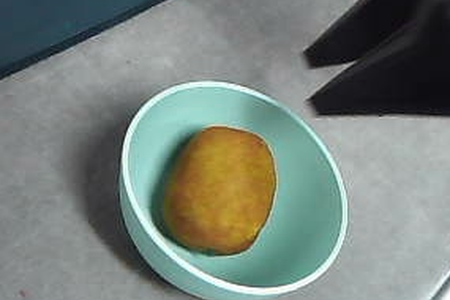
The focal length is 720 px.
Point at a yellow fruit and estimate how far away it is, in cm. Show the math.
Pixel: (220, 187)
Endpoints: (206, 252), (234, 129)
Size in pixels = sqrt((234 - 206)^2 + (252 - 129)^2) = 126 px
Physical size ≈ 6.9 cm
Depth = focal length * physical size / size in pixels = 720 * 6.9 / 126 = 39.4 cm
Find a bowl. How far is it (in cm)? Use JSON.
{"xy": [297, 245], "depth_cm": 38.4}
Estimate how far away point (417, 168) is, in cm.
49.3
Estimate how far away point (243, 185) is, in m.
0.368
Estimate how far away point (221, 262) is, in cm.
39.1
